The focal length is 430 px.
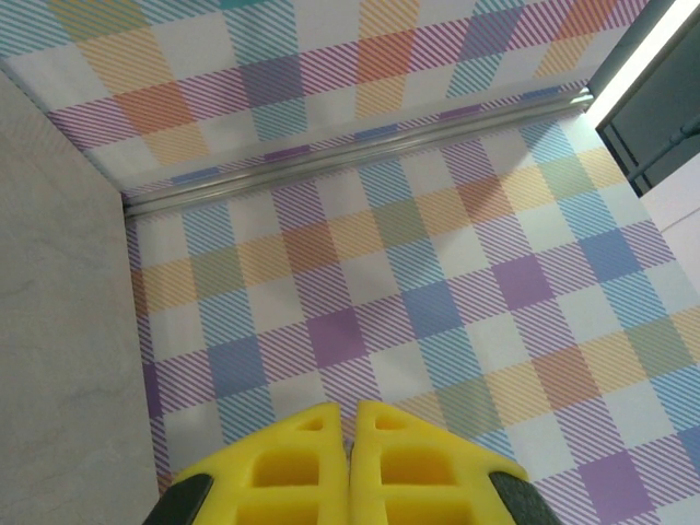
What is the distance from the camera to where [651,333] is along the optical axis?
2.437ft

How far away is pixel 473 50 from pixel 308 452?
2.525ft

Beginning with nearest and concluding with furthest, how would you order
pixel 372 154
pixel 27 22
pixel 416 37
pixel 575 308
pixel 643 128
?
pixel 27 22 → pixel 416 37 → pixel 575 308 → pixel 372 154 → pixel 643 128

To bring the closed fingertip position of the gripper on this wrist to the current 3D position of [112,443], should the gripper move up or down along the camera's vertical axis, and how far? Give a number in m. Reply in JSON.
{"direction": "down", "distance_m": 0.172}

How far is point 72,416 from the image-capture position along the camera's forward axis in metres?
0.432

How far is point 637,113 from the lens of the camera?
2967 millimetres

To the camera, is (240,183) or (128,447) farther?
(240,183)

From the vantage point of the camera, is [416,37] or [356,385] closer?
[416,37]

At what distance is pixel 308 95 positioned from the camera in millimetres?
691

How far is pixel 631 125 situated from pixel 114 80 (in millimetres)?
3494

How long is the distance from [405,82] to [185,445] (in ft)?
2.290

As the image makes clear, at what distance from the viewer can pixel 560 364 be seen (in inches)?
28.66

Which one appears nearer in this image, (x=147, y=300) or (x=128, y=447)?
(x=128, y=447)

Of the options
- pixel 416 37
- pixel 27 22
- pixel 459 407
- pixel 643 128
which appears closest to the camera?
pixel 27 22

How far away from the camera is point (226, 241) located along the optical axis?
803 mm

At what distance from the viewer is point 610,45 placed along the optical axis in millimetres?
792

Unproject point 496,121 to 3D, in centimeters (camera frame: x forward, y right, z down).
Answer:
(87.8, 31.3, -29.2)

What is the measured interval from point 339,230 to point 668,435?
0.645 metres

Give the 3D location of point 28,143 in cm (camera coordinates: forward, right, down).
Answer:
(48.8, -36.2, -13.8)

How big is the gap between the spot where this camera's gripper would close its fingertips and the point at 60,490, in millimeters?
426

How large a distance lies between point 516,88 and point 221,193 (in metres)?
0.607

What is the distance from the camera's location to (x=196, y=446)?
67.7 centimetres

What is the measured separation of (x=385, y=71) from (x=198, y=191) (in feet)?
1.317

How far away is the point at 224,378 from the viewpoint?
71.7 cm

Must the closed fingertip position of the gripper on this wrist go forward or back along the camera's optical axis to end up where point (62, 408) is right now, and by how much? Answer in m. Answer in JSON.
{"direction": "forward", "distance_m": 0.329}

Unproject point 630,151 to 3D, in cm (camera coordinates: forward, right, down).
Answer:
(308.9, 208.4, -81.8)

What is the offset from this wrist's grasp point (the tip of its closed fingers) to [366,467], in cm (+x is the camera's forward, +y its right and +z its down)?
(-2.8, 0.3, -0.4)
